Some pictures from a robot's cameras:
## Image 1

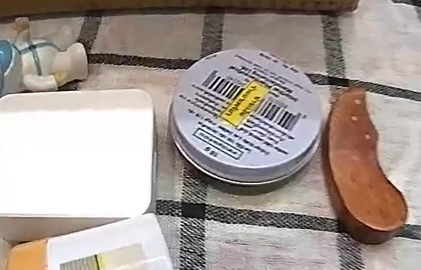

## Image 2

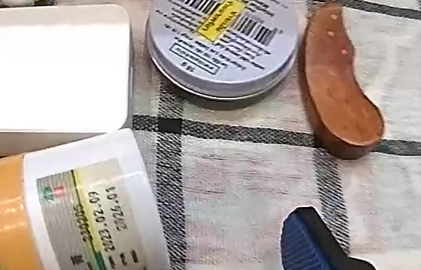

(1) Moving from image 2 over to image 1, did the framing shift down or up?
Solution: up
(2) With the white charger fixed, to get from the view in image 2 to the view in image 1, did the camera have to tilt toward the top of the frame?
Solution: yes
